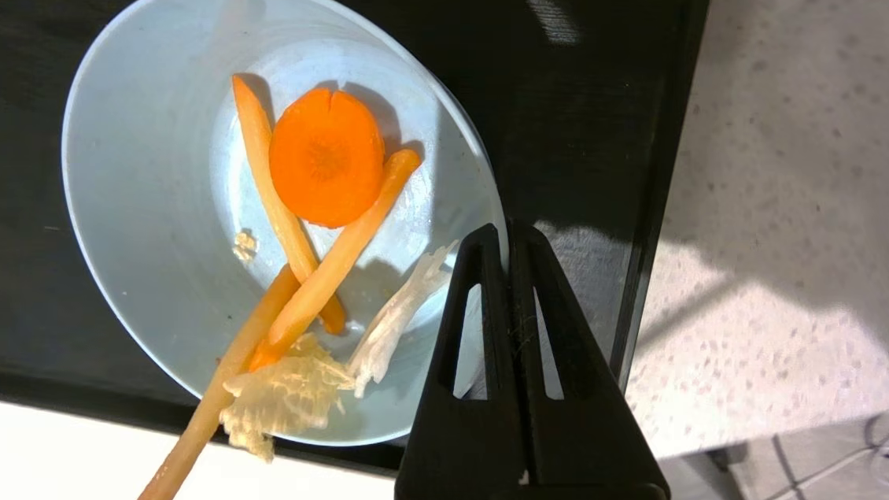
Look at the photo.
1. width of the carrot slice?
A: 35 mm
B: 19 mm
C: 64 mm
A
2. Camera distance of the carrot slice?
A: 87 mm
B: 248 mm
C: 147 mm
C
3. Could you work out the distance between the carrot slice and the dish?
A: 102 mm
B: 61 mm
B
